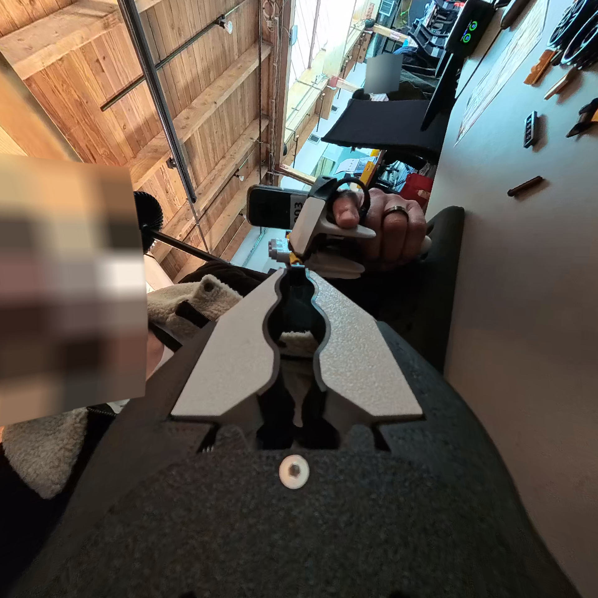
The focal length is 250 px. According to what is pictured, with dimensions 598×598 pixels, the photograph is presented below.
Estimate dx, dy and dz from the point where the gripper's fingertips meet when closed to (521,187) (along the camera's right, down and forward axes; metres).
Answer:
(0.166, -0.067, 0.034)

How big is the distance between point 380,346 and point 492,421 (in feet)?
0.338

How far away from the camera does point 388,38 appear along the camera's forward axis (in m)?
4.912

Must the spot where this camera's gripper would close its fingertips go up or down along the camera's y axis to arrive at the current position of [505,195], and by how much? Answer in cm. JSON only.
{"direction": "up", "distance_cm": 7.1}

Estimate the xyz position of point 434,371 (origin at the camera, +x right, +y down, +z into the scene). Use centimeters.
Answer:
(4.1, 2.2, 7.5)

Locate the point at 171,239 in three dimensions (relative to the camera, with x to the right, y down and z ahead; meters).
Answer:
(-0.744, -0.347, 1.468)

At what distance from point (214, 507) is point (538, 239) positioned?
21.2 cm

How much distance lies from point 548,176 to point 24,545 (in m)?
0.507

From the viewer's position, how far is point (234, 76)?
4.005 m

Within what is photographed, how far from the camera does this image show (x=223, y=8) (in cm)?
344.7

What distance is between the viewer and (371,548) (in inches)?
1.59

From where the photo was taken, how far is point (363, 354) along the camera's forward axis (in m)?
0.081

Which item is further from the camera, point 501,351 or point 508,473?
point 501,351

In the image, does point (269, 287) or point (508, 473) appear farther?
point (269, 287)

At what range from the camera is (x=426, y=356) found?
194mm

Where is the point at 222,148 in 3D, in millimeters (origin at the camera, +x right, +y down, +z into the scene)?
(-1483, -2915, 4866)

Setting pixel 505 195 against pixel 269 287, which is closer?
pixel 269 287

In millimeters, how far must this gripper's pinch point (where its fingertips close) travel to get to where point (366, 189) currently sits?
105

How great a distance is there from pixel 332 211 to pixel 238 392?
0.176 metres

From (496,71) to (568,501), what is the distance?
20.19 inches

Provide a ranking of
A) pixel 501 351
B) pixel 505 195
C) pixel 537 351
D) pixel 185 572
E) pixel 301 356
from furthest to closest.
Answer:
pixel 301 356, pixel 505 195, pixel 501 351, pixel 537 351, pixel 185 572

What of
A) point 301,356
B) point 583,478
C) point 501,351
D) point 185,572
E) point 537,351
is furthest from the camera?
point 301,356

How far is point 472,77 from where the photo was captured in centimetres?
46.8

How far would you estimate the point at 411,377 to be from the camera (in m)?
0.073

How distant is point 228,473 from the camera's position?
0.162ft

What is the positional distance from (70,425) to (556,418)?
375 mm

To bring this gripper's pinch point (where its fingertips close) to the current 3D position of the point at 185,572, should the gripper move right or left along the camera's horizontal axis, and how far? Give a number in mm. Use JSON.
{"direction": "left", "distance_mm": 17}
